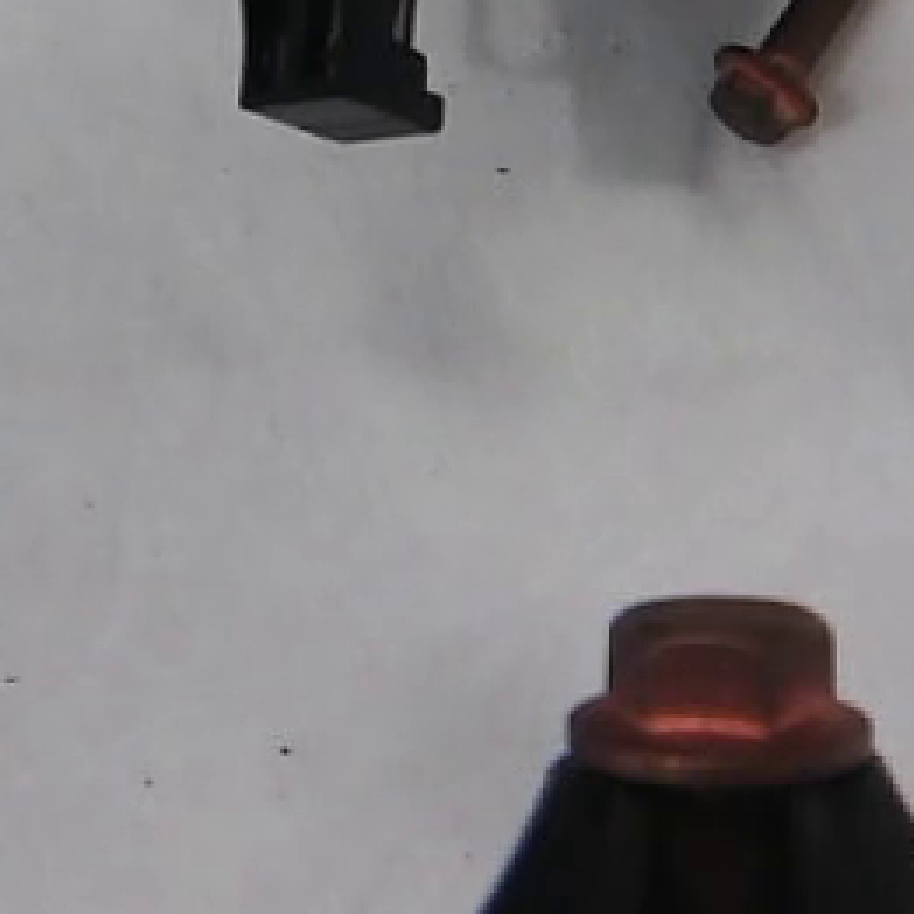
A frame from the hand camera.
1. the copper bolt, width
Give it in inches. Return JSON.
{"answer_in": 0.6}
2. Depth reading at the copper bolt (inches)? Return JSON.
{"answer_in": 4.1}
